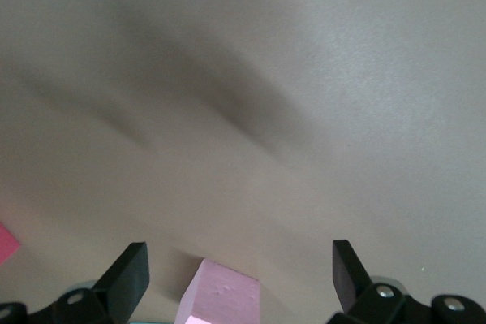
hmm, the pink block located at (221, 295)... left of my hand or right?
Left

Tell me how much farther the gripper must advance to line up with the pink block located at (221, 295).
Approx. 9.8cm

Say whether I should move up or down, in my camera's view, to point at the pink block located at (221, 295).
Down

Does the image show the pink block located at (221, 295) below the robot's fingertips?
Yes

